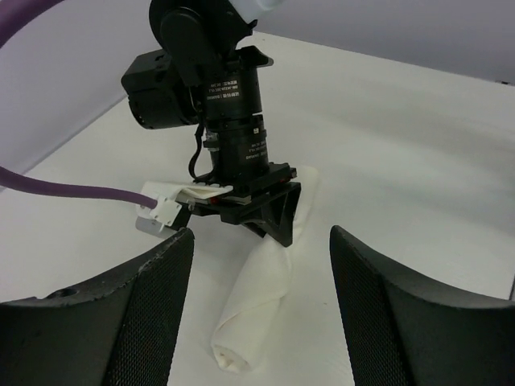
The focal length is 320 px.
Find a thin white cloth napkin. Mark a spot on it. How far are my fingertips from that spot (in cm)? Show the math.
Where the fingertips would meet: pixel (258, 233), depth ~ 14.9 cm
Thin white cloth napkin: pixel (263, 281), depth ~ 34.7 cm
Forward = object depth - fingertip depth = 34.7 - 14.9 = 19.8 cm
Right of the fingertips ~ 0.3 cm
Down from the fingertips ~ 7.7 cm
Total distance = sqrt(forward**2 + right**2 + down**2) = sqrt(19.8**2 + 0.3**2 + 7.7**2) = 21.2 cm
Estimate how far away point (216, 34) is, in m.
0.225
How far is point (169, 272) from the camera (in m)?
0.110
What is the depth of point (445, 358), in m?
0.058
